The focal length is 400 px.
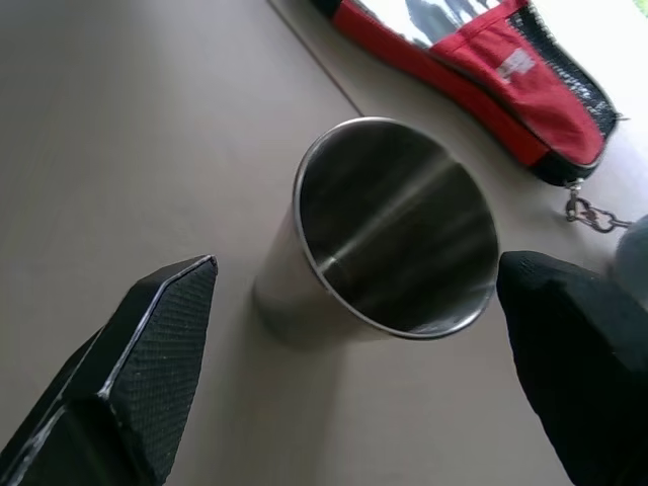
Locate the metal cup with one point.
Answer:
(395,228)

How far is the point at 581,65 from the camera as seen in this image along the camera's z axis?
0.32 metres

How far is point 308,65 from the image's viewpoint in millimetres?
221

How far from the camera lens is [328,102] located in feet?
0.70

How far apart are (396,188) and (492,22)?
21.6cm

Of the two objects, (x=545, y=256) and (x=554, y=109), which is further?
(x=554, y=109)

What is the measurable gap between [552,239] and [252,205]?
185 mm

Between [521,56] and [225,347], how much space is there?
26.8 cm

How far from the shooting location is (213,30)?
0.677ft

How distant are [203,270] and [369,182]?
0.235 ft

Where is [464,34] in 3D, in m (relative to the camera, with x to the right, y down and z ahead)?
(0.093, -0.139, 0.259)

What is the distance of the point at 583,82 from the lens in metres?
0.29

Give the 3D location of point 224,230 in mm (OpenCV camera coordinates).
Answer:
(-39, -6, 161)

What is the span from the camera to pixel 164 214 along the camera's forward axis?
15.5cm

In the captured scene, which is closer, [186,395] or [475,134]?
[186,395]

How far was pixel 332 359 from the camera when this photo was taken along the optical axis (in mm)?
157

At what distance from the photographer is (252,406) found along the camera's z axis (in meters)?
0.14
